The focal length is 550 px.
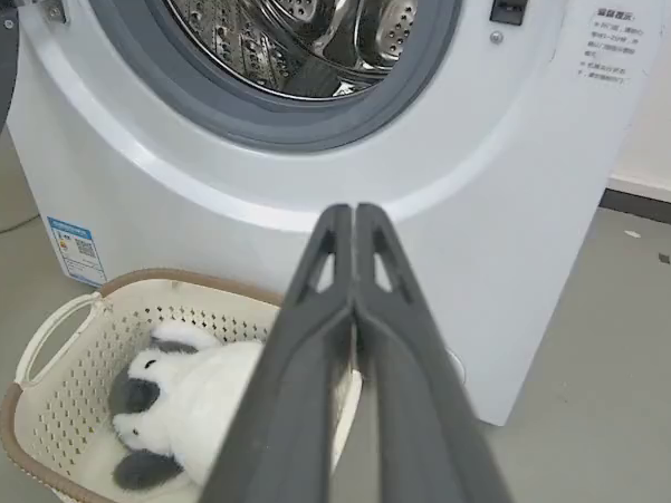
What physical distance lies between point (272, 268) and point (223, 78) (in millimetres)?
204

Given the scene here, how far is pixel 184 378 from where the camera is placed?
0.561 meters

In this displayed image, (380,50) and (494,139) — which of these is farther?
(380,50)

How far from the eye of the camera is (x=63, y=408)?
56.1cm

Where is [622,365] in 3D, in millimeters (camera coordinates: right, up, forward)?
(378, -150, 733)

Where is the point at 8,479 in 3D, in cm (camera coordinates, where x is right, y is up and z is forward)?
(-34.7, -24.1, 60.2)

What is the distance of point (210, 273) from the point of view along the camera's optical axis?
635 mm

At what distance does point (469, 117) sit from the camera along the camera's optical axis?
0.418 m

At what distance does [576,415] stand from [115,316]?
55.0 cm

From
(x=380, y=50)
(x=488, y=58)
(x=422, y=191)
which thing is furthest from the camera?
(x=380, y=50)

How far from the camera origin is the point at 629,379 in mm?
715

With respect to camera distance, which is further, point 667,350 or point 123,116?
point 667,350

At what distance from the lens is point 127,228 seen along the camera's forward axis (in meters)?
0.642

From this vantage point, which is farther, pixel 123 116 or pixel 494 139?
pixel 123 116

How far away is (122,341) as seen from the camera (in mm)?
634

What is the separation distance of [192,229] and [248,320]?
0.118 metres

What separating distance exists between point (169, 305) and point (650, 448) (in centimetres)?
57.7

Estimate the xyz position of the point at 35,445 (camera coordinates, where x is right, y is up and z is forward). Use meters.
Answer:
(-0.274, -0.176, 0.517)

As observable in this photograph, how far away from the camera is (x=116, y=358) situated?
2.073 feet

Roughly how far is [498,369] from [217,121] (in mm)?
374

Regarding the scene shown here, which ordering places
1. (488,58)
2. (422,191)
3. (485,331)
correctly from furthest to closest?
1. (485,331)
2. (422,191)
3. (488,58)

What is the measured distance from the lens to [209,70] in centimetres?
55.0
